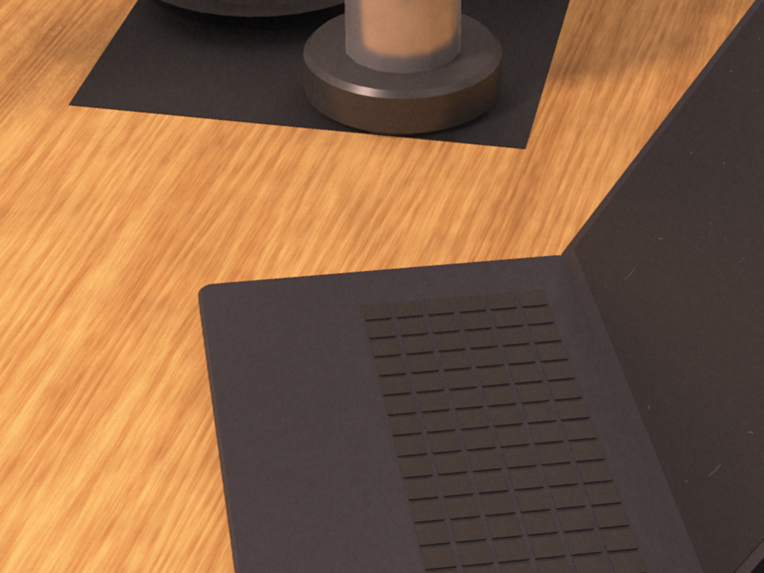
[INFO] est. distance the laptop at column 521, row 382 to the point at column 651, row 411: 8 cm
[INFO] farther object (the laptop at column 521, row 382 | the point at column 467, row 98): The point at column 467, row 98
[INFO] deeper object, the point at column 703, row 548 vs the point at column 566, row 212: The point at column 566, row 212
[INFO] the point at column 642, row 486 observed depth: 119 cm
[INFO] the point at column 651, row 411 z-depth: 122 cm
[INFO] estimated 3D distance, the point at column 718, row 535 to the point at column 439, row 518: 15 cm
